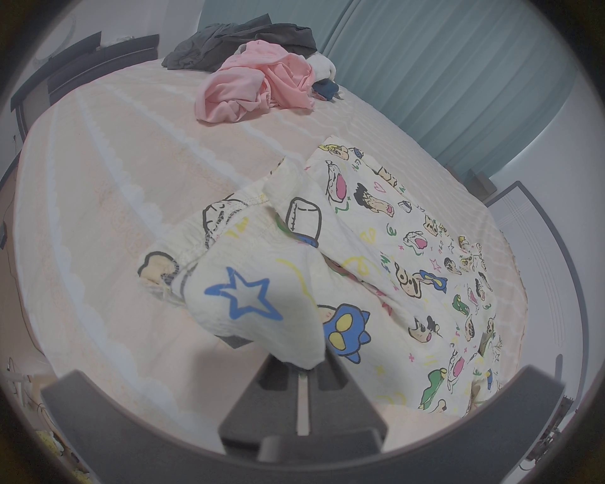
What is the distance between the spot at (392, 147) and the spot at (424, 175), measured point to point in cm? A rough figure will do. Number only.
14
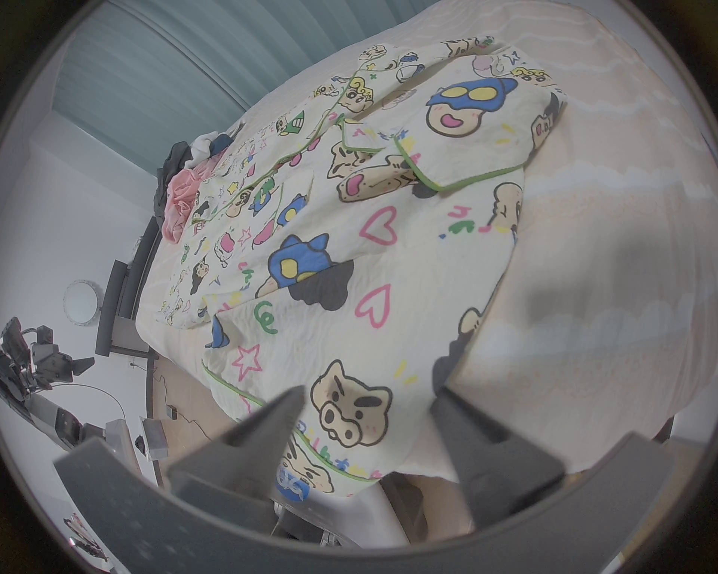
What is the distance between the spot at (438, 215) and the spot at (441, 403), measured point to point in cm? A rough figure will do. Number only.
8
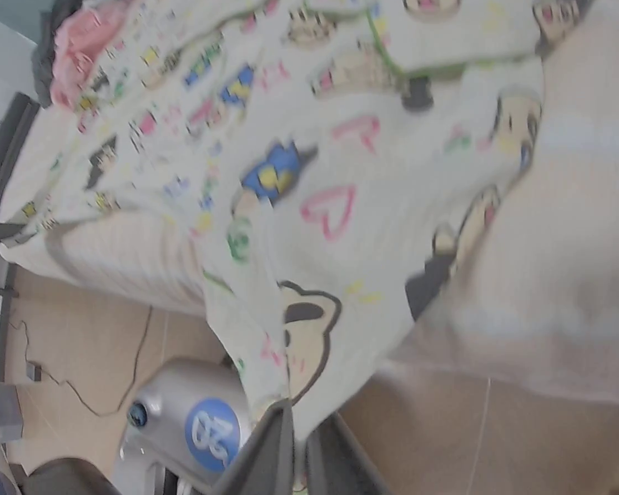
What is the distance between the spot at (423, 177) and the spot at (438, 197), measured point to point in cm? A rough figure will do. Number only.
1
